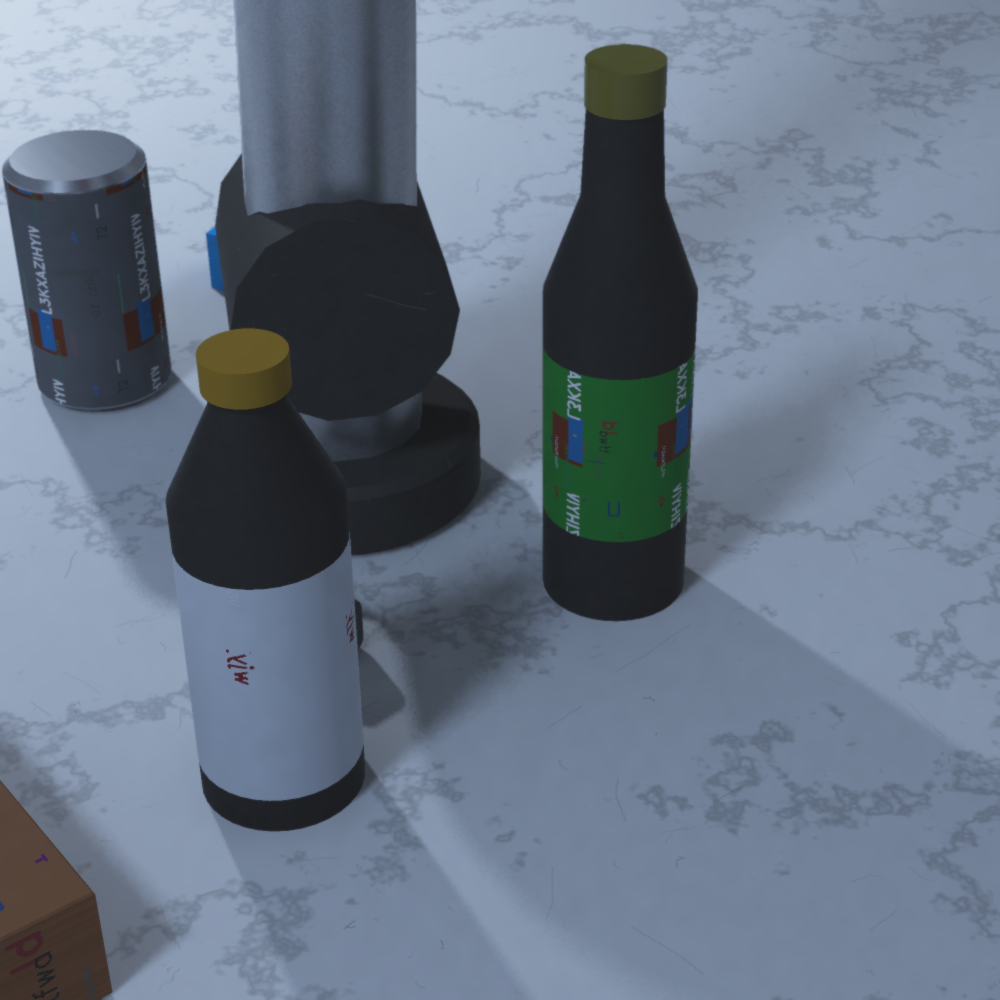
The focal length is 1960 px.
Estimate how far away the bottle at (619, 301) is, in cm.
80.0
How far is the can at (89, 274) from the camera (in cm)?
92.4
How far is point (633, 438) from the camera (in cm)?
76.0
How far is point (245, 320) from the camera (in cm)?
78.6
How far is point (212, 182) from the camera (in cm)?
117.2
